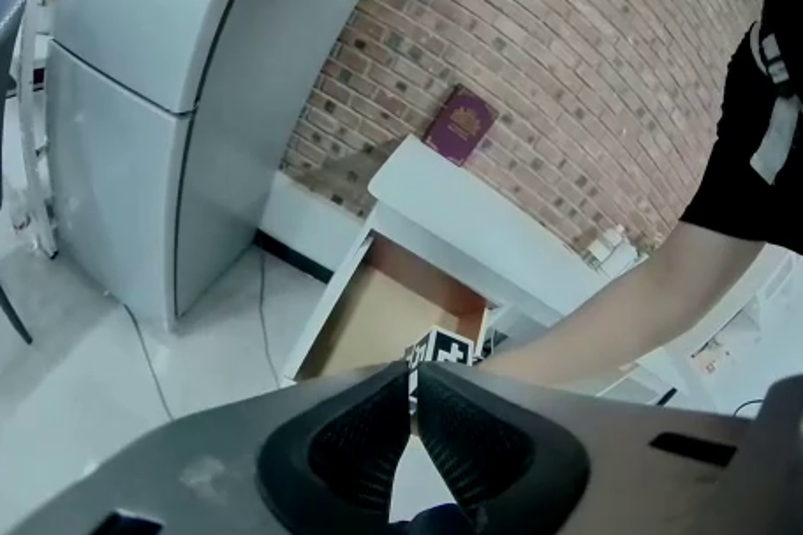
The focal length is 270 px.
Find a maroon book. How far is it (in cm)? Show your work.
Pixel: (464, 124)
Edges: (439, 111), (481, 140)
Span in pixels = √((481 − 439)² + (140 − 111)²) = 51 px
True span ≈ 16.3 cm
Distance from the camera = focal length × true span ÷ span in pixels = 270 × 16.3 ÷ 51 = 86.3 cm
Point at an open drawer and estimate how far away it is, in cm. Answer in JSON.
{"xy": [384, 322], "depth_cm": 52.3}
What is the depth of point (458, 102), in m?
0.770
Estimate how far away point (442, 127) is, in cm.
81.0
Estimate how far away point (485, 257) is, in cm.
40.5
